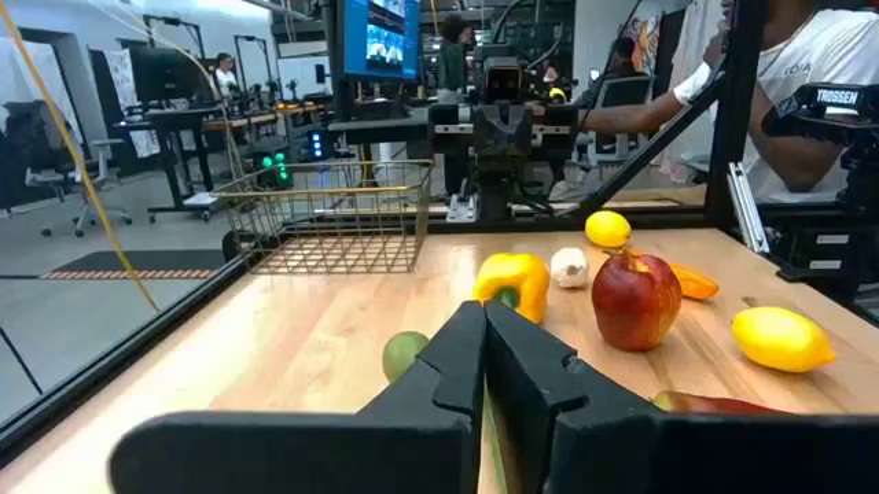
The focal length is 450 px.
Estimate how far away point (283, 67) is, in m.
5.17
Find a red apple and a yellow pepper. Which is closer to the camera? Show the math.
Red apple: at (636, 287), depth ≈ 37.5 cm
Yellow pepper: at (514, 273), depth ≈ 42.9 cm
Comparison: 37.5 < 42.9
Answer: red apple
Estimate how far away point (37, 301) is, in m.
2.72
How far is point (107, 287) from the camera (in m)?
2.88
